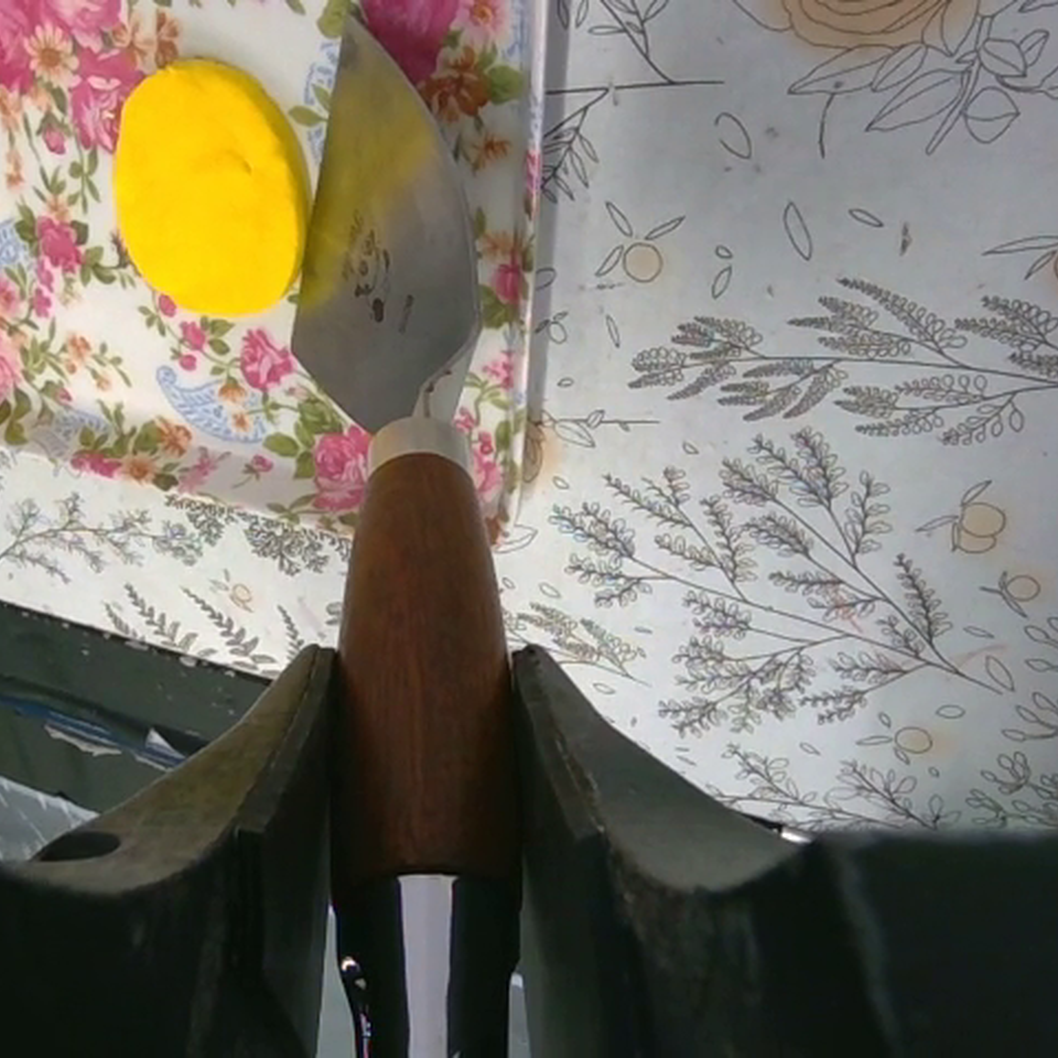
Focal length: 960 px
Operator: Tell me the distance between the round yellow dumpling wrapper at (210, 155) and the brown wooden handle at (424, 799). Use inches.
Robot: 7.7 in
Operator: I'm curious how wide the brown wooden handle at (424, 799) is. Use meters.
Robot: 0.022 m
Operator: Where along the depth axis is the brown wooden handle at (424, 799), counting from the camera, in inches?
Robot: 4.2 in
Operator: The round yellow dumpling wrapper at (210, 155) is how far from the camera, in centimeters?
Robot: 24.5 cm
